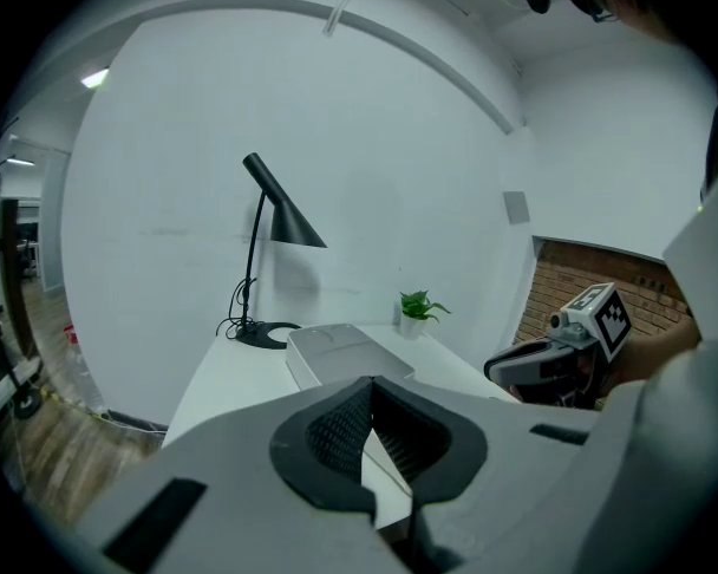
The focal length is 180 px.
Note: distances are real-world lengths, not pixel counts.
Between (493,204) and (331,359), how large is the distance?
3.918 ft

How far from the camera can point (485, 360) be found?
3.481 ft

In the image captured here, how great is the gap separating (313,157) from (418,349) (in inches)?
30.49

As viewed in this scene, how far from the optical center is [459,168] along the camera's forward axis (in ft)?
2.369

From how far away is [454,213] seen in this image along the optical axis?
2.532 feet

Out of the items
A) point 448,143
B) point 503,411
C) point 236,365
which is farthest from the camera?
point 448,143

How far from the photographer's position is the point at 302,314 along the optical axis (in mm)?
645

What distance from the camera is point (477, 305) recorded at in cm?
101.2

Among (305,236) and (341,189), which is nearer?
(305,236)

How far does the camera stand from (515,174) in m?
0.887

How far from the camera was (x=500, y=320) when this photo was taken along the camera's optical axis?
100.5 cm

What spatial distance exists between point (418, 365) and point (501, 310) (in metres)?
0.923

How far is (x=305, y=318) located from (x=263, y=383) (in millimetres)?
320

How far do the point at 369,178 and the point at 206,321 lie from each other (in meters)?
0.782

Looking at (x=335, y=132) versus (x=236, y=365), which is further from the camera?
(x=335, y=132)

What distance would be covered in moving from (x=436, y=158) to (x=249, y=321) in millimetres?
988

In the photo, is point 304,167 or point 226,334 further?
point 304,167

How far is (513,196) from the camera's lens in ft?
2.712

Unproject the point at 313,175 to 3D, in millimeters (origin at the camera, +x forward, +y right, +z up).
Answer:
(538, -155, 375)

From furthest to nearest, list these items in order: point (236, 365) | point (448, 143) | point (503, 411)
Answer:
point (448, 143), point (236, 365), point (503, 411)

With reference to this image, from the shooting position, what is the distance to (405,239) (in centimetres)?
71.6

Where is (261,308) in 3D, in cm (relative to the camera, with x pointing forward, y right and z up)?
(58.7, -34.4, -7.6)

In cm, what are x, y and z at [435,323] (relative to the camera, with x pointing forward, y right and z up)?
(90.2, 41.0, -19.4)
